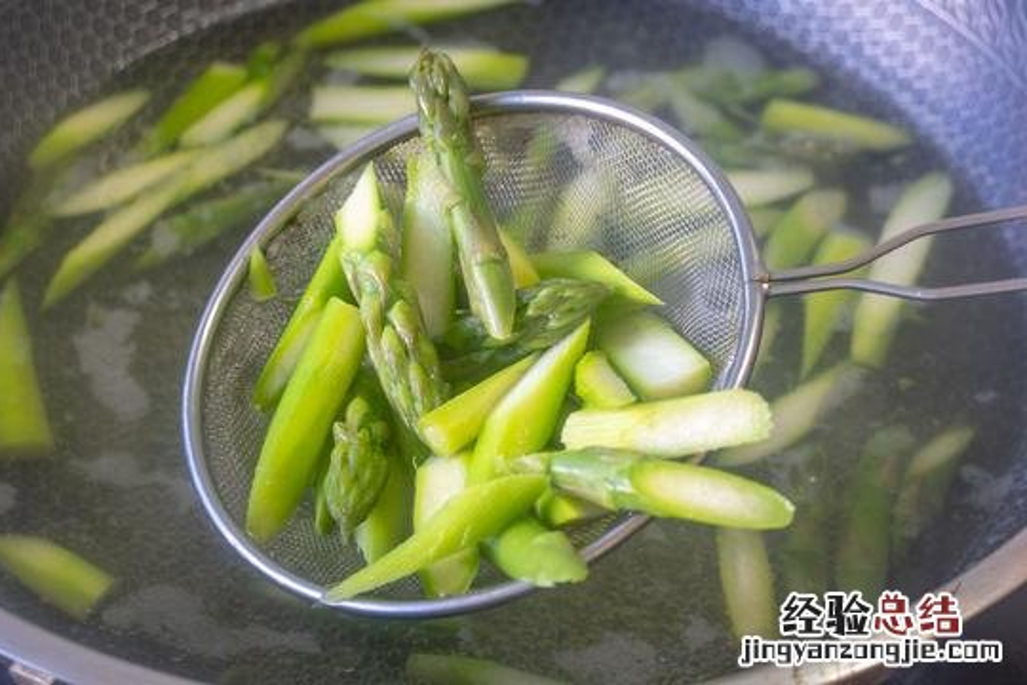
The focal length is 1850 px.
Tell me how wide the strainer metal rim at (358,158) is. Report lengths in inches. Side to side, the width of the strainer metal rim at (358,158) is about 5.2 inches.
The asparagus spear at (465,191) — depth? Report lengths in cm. In this image, the depth of the asparagus spear at (465,191) is roughly 39.2 centimetres.
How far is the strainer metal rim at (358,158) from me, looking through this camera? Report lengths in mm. From where the picture was taken, the strainer metal rim at (358,158) is about 430 millimetres away.
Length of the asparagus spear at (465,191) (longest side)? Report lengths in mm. The longest visible dimension of the asparagus spear at (465,191) is 62 millimetres.
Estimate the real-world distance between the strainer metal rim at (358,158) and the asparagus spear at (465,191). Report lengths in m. The segment joining the strainer metal rim at (358,158) and the asparagus spear at (465,191) has a length of 0.046 metres.
